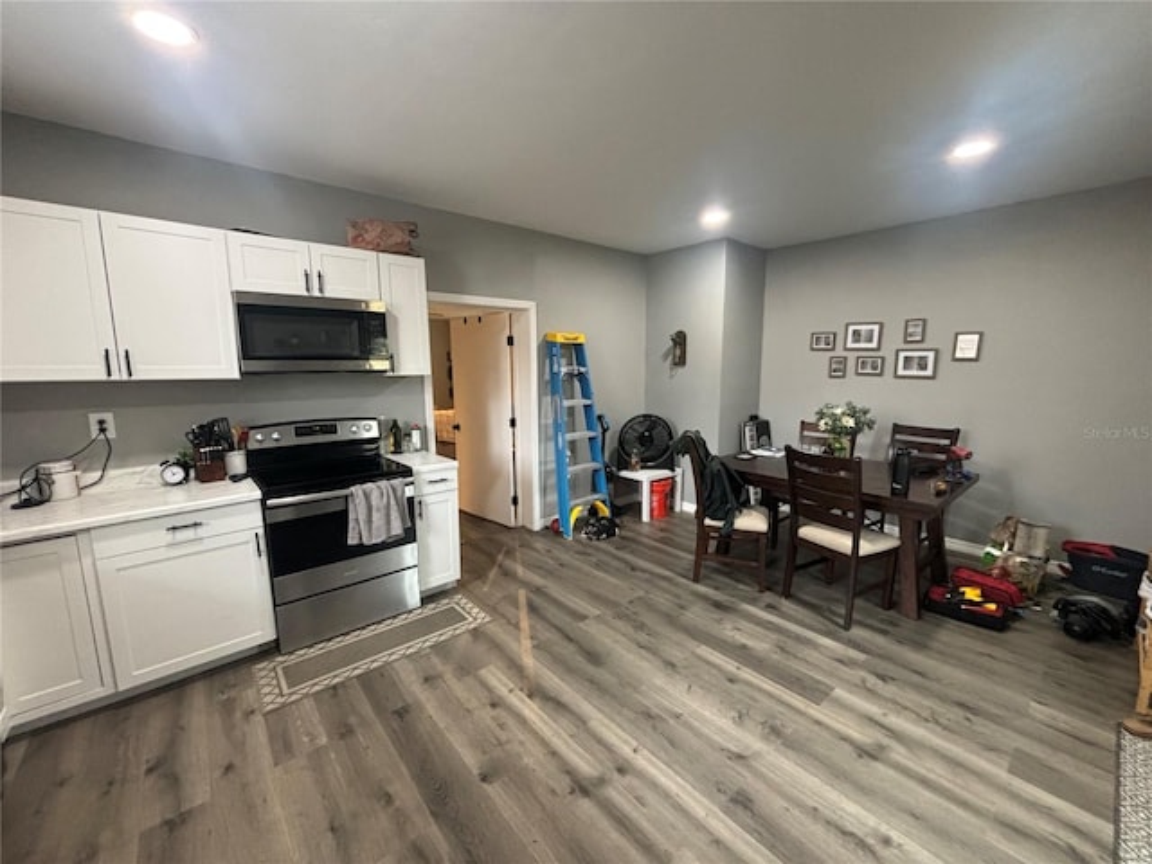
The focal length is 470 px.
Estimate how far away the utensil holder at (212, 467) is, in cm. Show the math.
Endpoints: (209, 447), (209, 482)
Physical span ≈ 18.9 cm
Span in pixels = 482 - 447 = 35 px
Distance = focal length · physical span / span in pixels = 470 · 18.9 / 35 = 253.8 cm
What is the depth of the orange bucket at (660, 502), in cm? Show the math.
Endpoints: (661, 478), (661, 519)
Physical span ≈ 40.9 cm
Span in pixels = 519 - 478 = 41 px
Distance = focal length · physical span / span in pixels = 470 · 40.9 / 41 = 468.9 cm
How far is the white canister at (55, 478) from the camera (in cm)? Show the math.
Endpoints: (38, 474), (79, 474)
Physical span ≈ 19.3 cm
Span in pixels = 79 - 38 = 41 px
Distance = focal length · physical span / span in pixels = 470 · 19.3 / 41 = 221.2 cm
